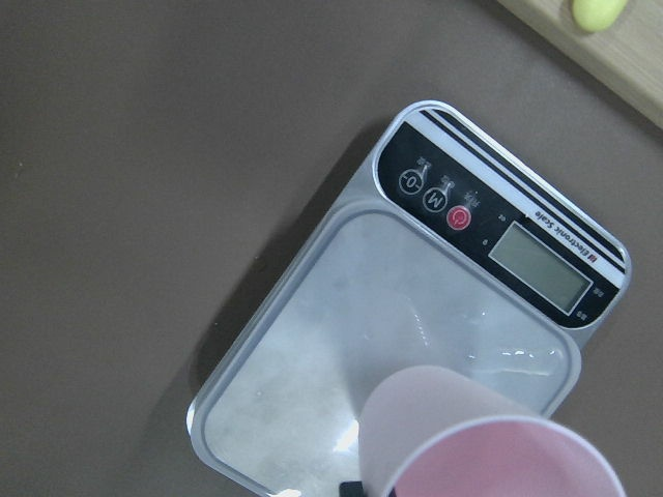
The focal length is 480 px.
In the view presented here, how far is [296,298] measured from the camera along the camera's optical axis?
212mm

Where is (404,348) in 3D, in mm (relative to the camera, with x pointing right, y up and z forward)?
(33, -44, 219)

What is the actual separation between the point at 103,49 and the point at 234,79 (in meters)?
0.061

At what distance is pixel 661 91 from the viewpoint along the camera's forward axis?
0.234 meters

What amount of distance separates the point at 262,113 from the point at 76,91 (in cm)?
8.7

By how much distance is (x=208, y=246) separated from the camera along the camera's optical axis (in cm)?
24.2

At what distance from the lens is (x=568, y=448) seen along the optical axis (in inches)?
8.00

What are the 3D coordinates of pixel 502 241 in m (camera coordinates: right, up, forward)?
(0.083, 0.005, 0.233)

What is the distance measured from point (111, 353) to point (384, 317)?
5.56 inches

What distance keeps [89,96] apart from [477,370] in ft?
0.728

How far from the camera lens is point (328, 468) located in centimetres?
22.7

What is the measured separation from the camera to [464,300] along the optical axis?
0.219m

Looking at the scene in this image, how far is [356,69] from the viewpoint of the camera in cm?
23.5

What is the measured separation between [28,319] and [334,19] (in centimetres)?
21.0

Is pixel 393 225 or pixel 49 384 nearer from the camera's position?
pixel 393 225

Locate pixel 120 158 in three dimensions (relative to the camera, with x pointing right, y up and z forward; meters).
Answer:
(-0.102, 0.044, 0.232)

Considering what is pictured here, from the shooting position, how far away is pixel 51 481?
0.254 m

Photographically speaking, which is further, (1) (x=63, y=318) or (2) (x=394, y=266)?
(1) (x=63, y=318)

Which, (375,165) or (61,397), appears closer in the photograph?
(375,165)

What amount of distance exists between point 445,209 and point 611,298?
0.099 metres

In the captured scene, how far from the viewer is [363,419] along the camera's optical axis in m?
0.214
